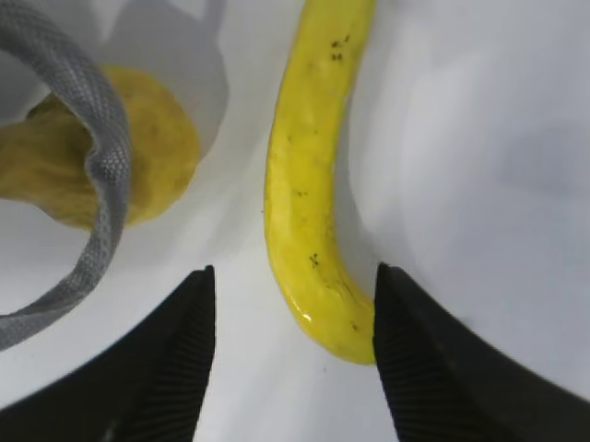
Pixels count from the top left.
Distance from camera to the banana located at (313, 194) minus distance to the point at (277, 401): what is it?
about -4cm
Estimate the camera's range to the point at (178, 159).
about 20cm
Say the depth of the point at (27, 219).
about 25cm
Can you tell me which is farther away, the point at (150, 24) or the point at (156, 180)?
the point at (150, 24)
